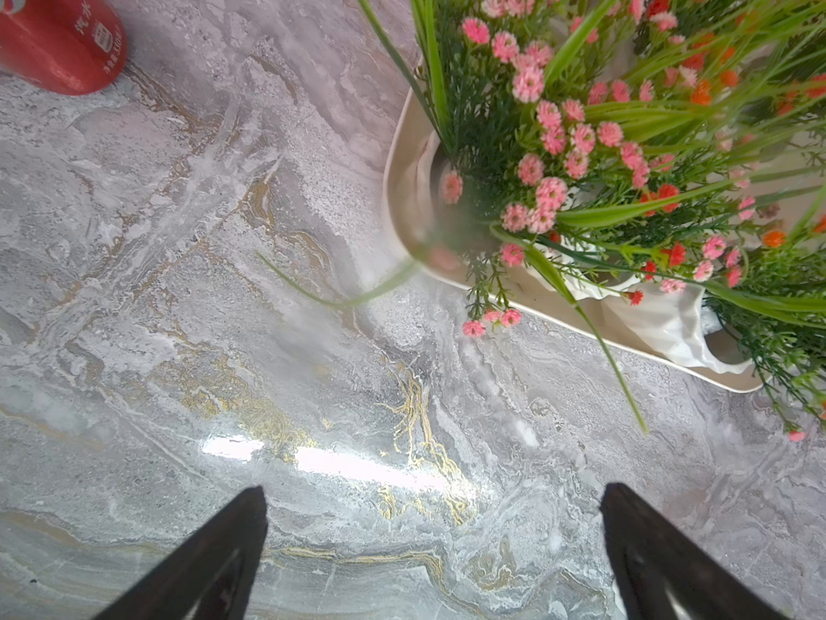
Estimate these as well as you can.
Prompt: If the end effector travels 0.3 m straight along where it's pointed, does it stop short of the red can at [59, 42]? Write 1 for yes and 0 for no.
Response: 0

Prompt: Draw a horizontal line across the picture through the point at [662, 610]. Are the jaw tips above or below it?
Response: above

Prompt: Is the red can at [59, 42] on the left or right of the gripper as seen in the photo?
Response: left

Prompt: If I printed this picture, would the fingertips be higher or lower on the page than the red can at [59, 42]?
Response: lower

